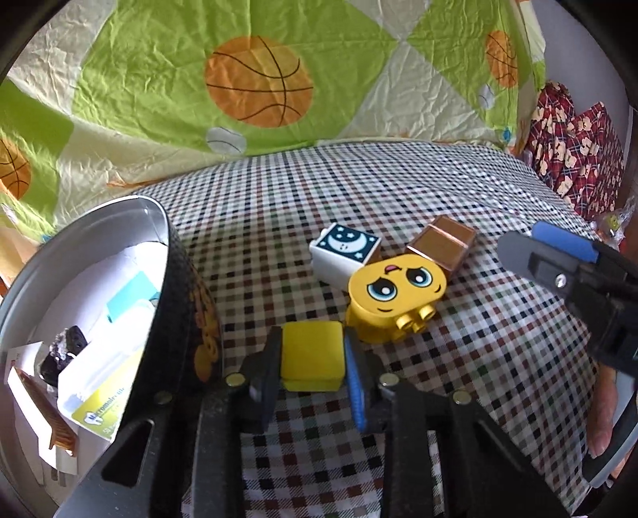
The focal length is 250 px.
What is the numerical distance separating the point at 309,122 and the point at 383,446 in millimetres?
410

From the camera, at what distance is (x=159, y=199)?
302mm

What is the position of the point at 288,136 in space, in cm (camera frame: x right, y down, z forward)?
(-3.9, -22.2, 35.3)

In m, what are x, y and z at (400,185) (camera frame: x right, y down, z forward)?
(0.111, -0.109, 0.277)

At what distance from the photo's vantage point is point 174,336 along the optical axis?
3.39 inches

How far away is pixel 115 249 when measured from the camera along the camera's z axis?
0.646ft

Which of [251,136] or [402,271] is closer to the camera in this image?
[402,271]

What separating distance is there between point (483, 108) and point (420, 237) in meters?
0.487

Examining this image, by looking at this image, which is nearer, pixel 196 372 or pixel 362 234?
pixel 196 372

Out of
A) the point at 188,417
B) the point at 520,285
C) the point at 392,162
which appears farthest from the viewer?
the point at 392,162

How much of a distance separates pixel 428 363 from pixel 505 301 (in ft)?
0.311

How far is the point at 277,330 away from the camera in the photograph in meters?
0.112

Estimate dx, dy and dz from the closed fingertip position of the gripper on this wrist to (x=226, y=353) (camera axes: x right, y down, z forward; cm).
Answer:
(-5.2, 1.5, 0.8)

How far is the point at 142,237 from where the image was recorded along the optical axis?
19.3cm

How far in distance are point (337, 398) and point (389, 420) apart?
0.063 metres

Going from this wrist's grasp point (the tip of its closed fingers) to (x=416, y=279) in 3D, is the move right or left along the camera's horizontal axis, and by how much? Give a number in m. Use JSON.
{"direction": "right", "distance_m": 0.061}

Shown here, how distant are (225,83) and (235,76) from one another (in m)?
0.017

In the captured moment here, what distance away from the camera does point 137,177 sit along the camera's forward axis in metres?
0.315

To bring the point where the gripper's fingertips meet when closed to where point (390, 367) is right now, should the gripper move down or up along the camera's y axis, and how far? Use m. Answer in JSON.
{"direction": "down", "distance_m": 0.020}

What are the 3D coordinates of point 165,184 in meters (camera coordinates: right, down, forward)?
(-0.239, -0.143, 0.328)

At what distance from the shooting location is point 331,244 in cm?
15.8

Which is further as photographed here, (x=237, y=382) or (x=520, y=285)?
(x=520, y=285)

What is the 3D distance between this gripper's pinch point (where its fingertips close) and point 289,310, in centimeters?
3.5

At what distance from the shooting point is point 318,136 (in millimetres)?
366

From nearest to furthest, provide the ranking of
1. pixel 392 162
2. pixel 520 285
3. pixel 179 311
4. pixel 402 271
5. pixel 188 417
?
pixel 188 417 < pixel 179 311 < pixel 402 271 < pixel 520 285 < pixel 392 162

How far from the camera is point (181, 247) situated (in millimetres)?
122

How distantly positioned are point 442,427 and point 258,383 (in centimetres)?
6.5
